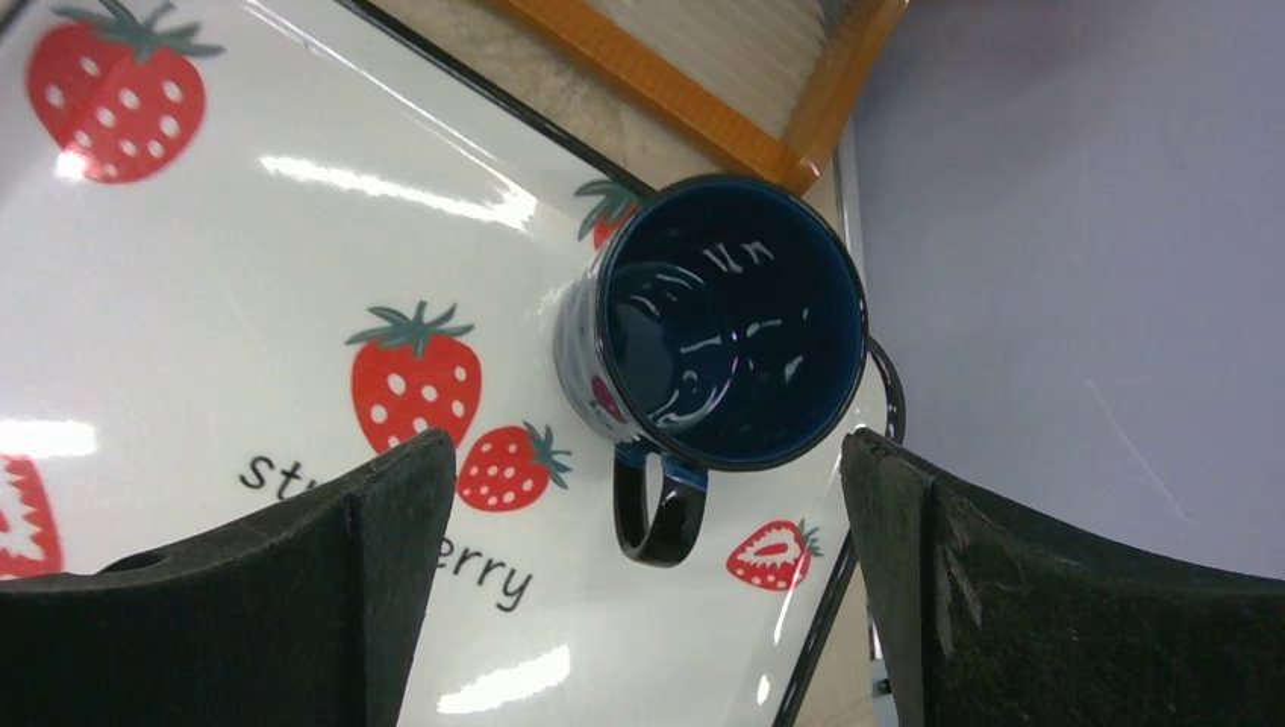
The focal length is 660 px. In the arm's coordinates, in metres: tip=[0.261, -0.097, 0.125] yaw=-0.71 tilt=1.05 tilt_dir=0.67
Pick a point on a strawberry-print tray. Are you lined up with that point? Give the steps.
Strawberry-print tray: pixel (305, 223)
Where the gripper would land, going straight down: (556, 446)
Offset right in the picture ≈ -0.093 m
Offset up in the picture ≈ 0.079 m
Picture right, in the arm's axes = (cos(yaw), sin(yaw)) = (cos(-0.71), sin(-0.71)) = (0.758, -0.652)
Picture up, in the arm's axes = (-sin(yaw), cos(yaw)) = (0.652, 0.758)
Move = offset right * picture right + offset up * picture up = -0.093 * (0.758, -0.652) + 0.079 * (0.652, 0.758) = (-0.019, 0.121) m
New position = tip + move = (0.261, -0.097) + (-0.019, 0.121) = (0.242, 0.024) m
Length of the move = sqrt((-0.019)^2 + 0.121^2) = 0.122 m
Lined up (within 0.02 m)? 0.122 >= 0.02, so no
